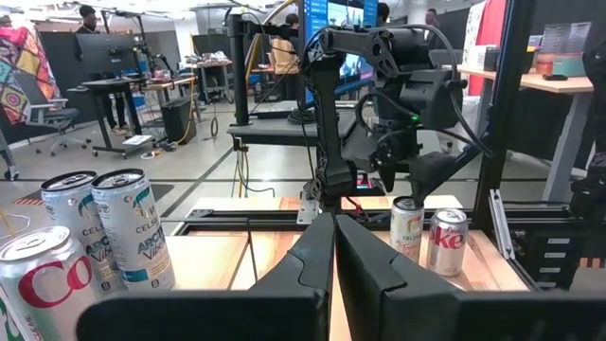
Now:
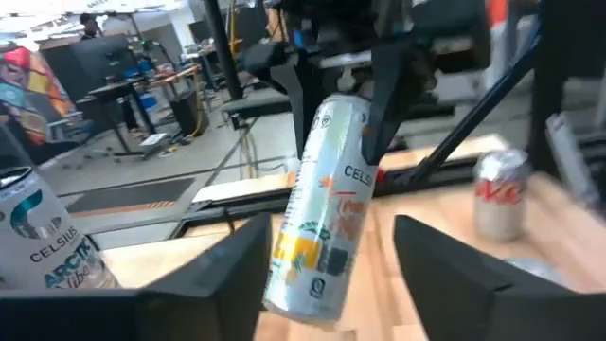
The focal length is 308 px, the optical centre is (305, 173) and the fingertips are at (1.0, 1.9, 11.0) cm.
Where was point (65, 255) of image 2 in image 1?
[153, 232]
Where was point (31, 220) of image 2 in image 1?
[142, 204]
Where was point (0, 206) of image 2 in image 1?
[131, 194]
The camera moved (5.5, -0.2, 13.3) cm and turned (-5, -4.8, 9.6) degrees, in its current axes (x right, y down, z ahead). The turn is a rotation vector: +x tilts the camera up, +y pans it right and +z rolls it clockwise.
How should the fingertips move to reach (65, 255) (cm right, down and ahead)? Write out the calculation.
Match in image 1: (153, 232)
Lens distortion: small
Corrected for the turn = (153, 232) rotated by (5, 4.8, -9.6) degrees = (195, 224)
Shift in x = 195 - 65 = 130 px
Pixels from centre = 195 - 305 = -110 px
Depth = (focal length * move right - pixels from centre * move ahead) / shift = (308 * 5.5 - (-110) * 13.3) / 130 = (1694 - (-1463)) / 130 = 3157 / 130 = 24.3 cm
Right of the camera ≈ -19.2 cm
Down from the camera ≈ 6.5 cm
From the fingertips = (right, down, depth) - fingertips = (-19.2, 6.5, 24.3) - (1.0, 1.9, 11.0) = (-20.2, 4.6, 13.3) cm
Would the fingertips close on that exact spot? no
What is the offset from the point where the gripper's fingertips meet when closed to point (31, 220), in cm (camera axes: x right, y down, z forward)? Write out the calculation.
Match in image 1: (142, 204)
Lens distortion: small
Corrected for the turn = (142, 204) rotated by (5, 4.8, -9.6) degrees = (180, 200)
Shift in x = 180 - 31 = 149 px
Pixels from centre = 180 - 305 = -125 px
Depth = (focal length * move right - pixels from centre * move ahead) / shift = (308 * 5.5 - (-125) * 13.3) / 149 = (1694 - (-1662.5)) / 149 = 3356.5 / 149 = 22.5 cm
Right of the camera ≈ -20.3 cm
Down from the camera ≈ 3.5 cm
From the fingertips = (right, down, depth) - fingertips = (-20.3, 3.5, 22.5) - (1.0, 1.9, 11.0) = (-21.3, 1.6, 11.5) cm
Would the fingertips close on that exact spot? no
